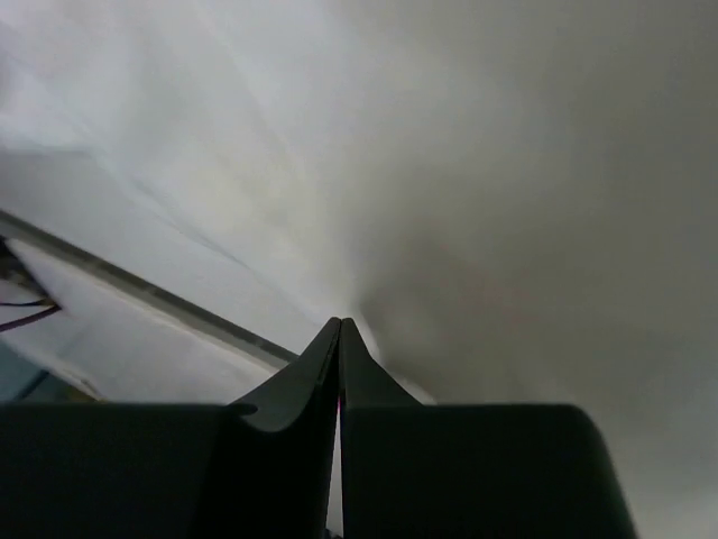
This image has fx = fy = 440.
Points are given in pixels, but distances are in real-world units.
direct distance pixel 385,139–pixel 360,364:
6.1 centimeters
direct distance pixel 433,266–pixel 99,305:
33.2 centimeters
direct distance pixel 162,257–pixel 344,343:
17.3 centimeters
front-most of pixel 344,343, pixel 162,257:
pixel 344,343
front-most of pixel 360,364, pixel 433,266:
pixel 360,364
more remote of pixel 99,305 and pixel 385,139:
pixel 99,305
